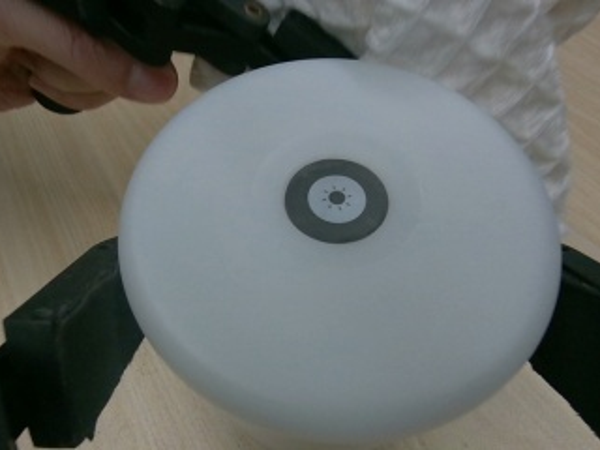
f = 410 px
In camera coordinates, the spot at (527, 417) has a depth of 0.169 m.
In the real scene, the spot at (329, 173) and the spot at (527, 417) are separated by 0.158 m, point to point.
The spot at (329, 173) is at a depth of 0.072 m.
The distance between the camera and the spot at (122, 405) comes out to 0.169 m.
